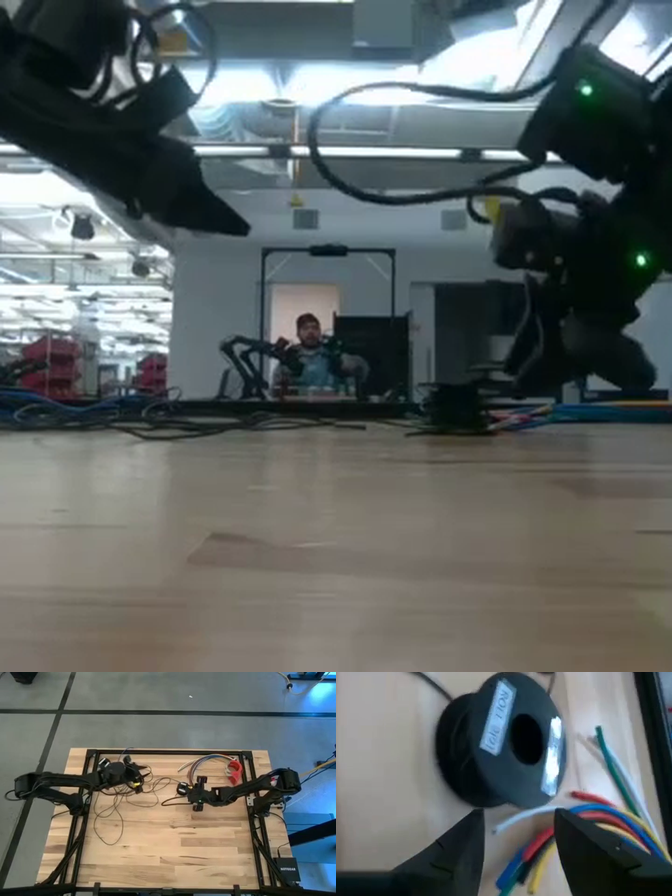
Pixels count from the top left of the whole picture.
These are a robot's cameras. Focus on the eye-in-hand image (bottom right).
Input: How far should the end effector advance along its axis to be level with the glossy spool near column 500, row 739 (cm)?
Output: The gripper's remaining advance to be level with the glossy spool near column 500, row 739 is 1.3 cm.
